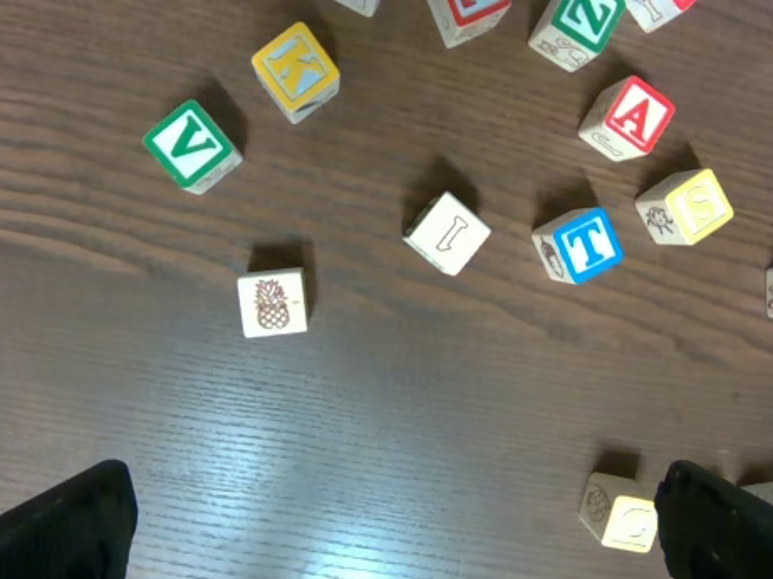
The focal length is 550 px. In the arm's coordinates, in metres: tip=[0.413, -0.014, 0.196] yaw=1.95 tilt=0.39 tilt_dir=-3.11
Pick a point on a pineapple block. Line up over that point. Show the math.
Pineapple block: pixel (274, 287)
Spot straight below the gripper: (337, 331)
Error right in the picture ~ -0.031 m
Error up in the picture ~ 0.025 m
Picture right, in the arm's axes = (cos(yaw), sin(yaw)) = (cos(1.95), sin(1.95)) = (-0.370, 0.929)
Picture up, in the arm's axes = (-sin(yaw), cos(yaw)) = (-0.929, -0.370)
Move = error right * picture right + error up * picture up = -0.031 * (-0.370, 0.929) + 0.025 * (-0.929, -0.370) = (-0.012, -0.038) m
Target = tip + move = (0.413, -0.014) + (-0.012, -0.038) = (0.401, -0.052) m
Length of the move = sqrt((-0.012)**2 + (-0.038)**2) = 0.040 m
Lined up before the move (within 0.02 m)? 0.040 >= 0.02, so no
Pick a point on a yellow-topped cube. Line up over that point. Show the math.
Yellow-topped cube: pixel (295, 69)
Spot straight below the gripper: (337, 331)
Error right in the picture ~ -0.020 m
Error up in the picture ~ 0.125 m
Picture right, in the arm's axes = (cos(yaw), sin(yaw)) = (cos(1.95), sin(1.95)) = (-0.370, 0.929)
Picture up, in the arm's axes = (-sin(yaw), cos(yaw)) = (-0.929, -0.370)
Move = error right * picture right + error up * picture up = -0.020 * (-0.370, 0.929) + 0.125 * (-0.929, -0.370) = (-0.109, -0.065) m
Target = tip + move = (0.413, -0.014) + (-0.109, -0.065) = (0.304, -0.079) m
Length of the move = sqrt((-0.109)**2 + (-0.065)**2) = 0.127 m
Lined up before the move (within 0.02 m)? 0.127 >= 0.02, so no
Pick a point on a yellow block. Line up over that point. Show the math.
Yellow block: pixel (698, 202)
Spot straight below the gripper: (337, 331)
Error right in the picture ~ 0.185 m
Error up in the picture ~ 0.070 m
Picture right, in the arm's axes = (cos(yaw), sin(yaw)) = (cos(1.95), sin(1.95)) = (-0.370, 0.929)
Picture up, in the arm's axes = (-sin(yaw), cos(yaw)) = (-0.929, -0.370)
Move = error right * picture right + error up * picture up = 0.185 * (-0.370, 0.929) + 0.070 * (-0.929, -0.370) = (-0.133, 0.146) m
Target = tip + move = (0.413, -0.014) + (-0.133, 0.146) = (0.280, 0.132) m
Length of the move = sqrt((-0.133)**2 + 0.146**2) = 0.197 m
Lined up before the move (within 0.02 m)? 0.197 >= 0.02, so no
